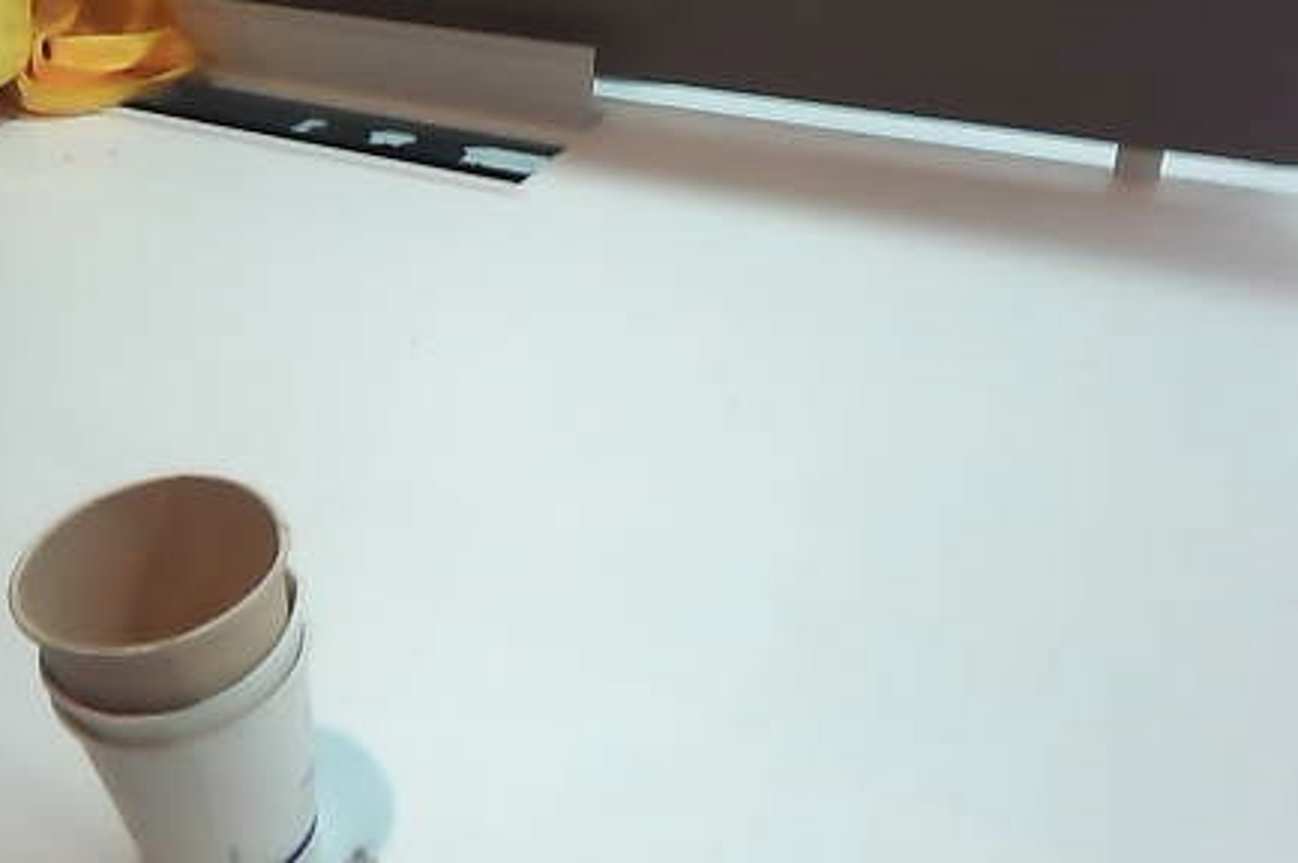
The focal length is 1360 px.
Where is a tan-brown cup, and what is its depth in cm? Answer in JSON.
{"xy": [151, 591], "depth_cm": 41.4}
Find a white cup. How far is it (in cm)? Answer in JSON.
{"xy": [211, 780], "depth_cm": 37.2}
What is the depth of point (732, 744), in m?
0.451
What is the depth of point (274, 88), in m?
1.013
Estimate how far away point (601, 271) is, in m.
0.734
